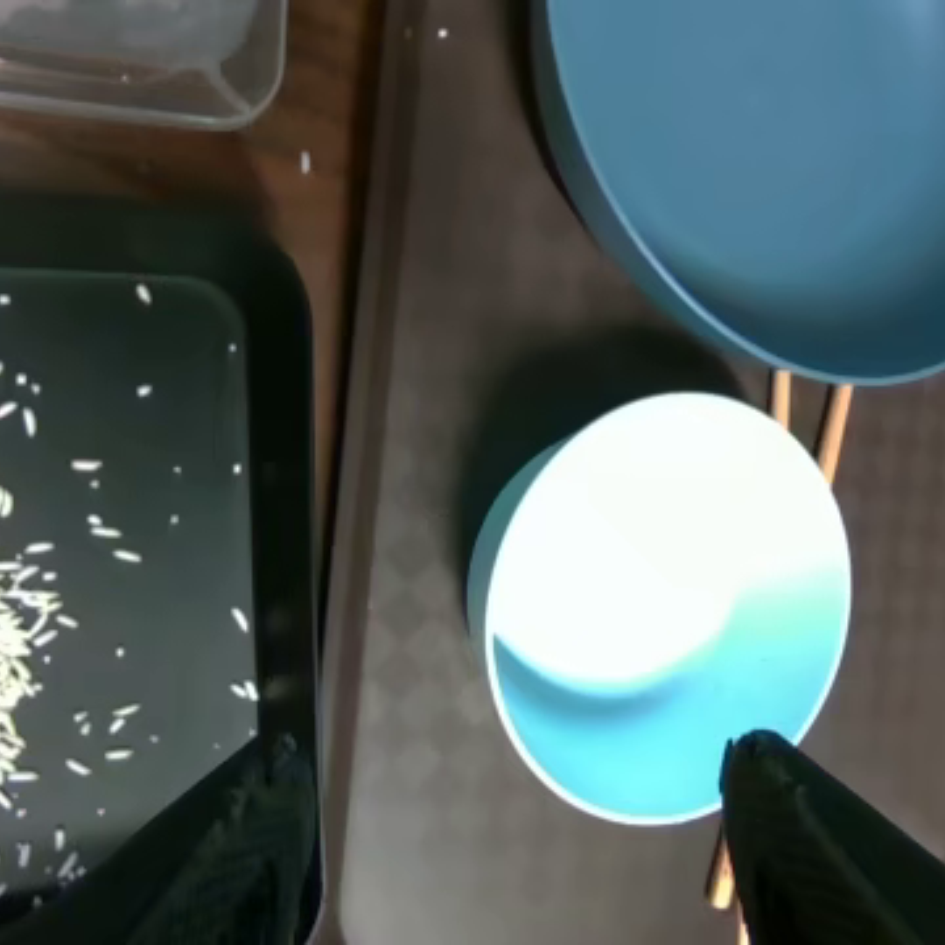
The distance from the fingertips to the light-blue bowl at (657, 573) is 195 mm.
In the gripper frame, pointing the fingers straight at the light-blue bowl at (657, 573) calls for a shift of 49 mm to the right and 82 mm down.
